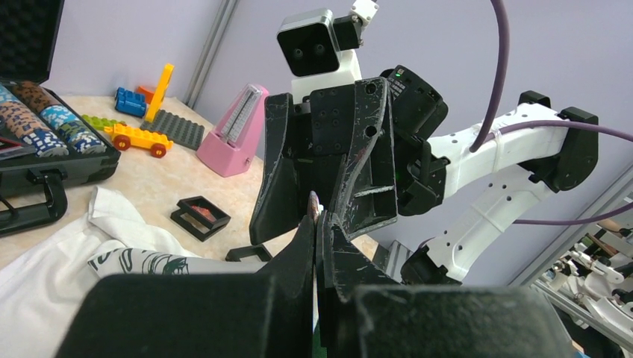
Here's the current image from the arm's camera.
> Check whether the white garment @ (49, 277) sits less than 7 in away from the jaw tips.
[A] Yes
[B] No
B
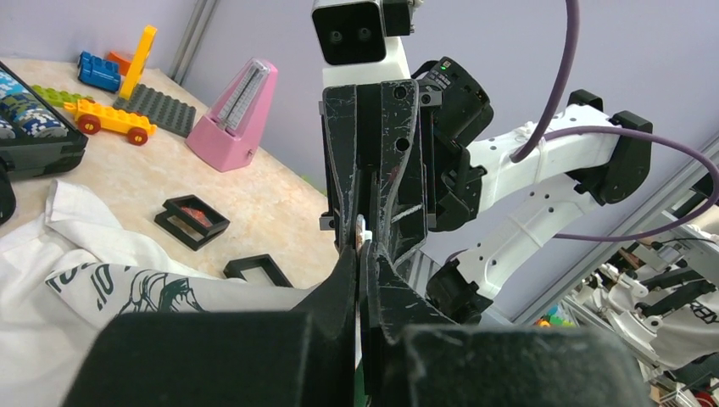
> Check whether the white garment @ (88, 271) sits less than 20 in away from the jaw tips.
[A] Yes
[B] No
A
